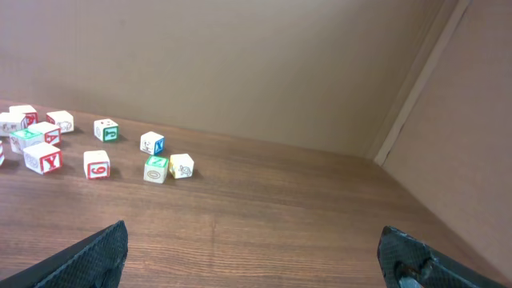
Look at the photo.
how much further does the gripper need to advance to be level with the green-faced cube at (157, 163) about 0.281 meters
Please tell me the depth of the white cube at (42, 154) as seen from the camera. about 0.355 meters
For alignment with the white cube at (42, 154), would you move the gripper left or right? left
How much left-right adjustment before the fingers are lined up with the green-faced cube at (157, 163)? 0.152 meters left
